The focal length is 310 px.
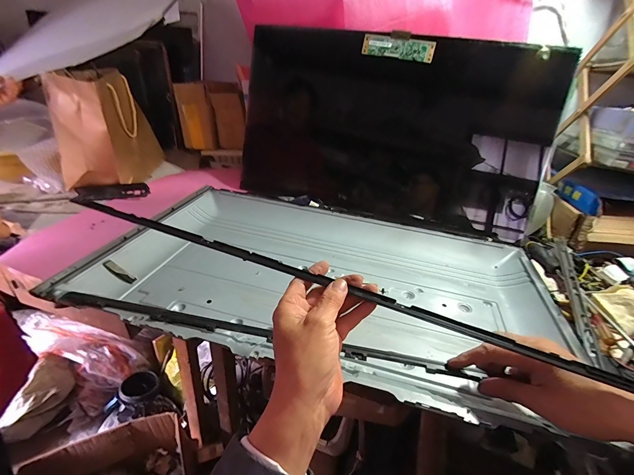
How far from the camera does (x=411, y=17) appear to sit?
0.690 meters

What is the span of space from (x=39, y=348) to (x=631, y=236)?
5.216ft

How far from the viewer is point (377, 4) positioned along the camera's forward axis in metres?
0.664

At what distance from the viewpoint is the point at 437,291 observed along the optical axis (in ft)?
1.767

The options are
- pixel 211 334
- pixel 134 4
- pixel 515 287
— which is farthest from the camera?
pixel 134 4

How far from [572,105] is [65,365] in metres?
1.660

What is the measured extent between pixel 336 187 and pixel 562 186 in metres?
0.906

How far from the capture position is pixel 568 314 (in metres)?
0.506

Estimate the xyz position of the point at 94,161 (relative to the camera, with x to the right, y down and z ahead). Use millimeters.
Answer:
(-507, -173, 698)

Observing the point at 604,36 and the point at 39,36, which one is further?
the point at 39,36

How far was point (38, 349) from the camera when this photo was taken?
970mm

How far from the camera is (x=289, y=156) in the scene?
1.433 meters

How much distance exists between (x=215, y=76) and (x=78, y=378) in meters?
1.113

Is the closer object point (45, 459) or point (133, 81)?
point (45, 459)

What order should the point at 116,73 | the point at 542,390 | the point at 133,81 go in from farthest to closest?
1. the point at 133,81
2. the point at 116,73
3. the point at 542,390

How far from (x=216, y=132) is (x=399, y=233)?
63.1cm

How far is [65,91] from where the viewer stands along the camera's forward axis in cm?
66.4

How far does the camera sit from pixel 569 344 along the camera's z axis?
1.377ft

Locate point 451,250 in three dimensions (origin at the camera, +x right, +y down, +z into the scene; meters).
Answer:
(0.275, 0.027, 0.630)

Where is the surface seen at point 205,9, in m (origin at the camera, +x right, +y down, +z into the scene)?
(-0.345, -0.704, 0.949)

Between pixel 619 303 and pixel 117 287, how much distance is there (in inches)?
31.67

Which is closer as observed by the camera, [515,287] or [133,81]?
[515,287]

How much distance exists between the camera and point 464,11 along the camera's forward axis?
0.696 m
